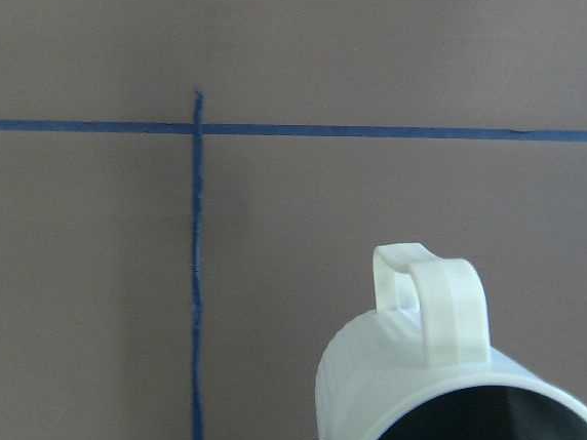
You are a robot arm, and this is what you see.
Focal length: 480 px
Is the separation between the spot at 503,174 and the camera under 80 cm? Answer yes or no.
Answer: yes
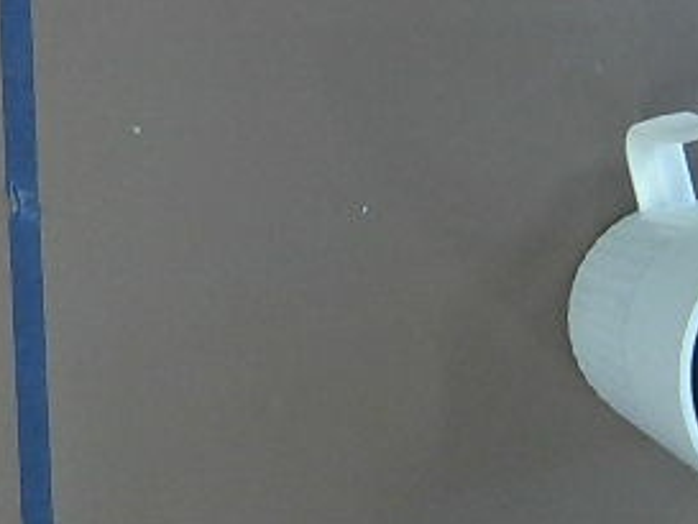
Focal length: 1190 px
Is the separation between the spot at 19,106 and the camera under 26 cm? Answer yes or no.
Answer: no
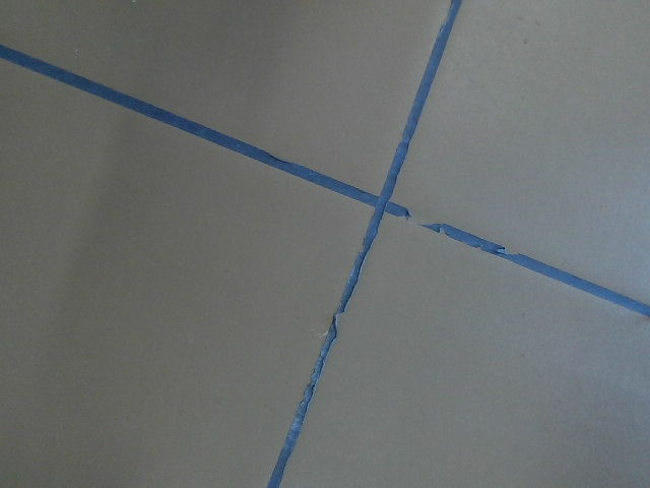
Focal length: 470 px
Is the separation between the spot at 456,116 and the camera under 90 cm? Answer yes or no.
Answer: yes
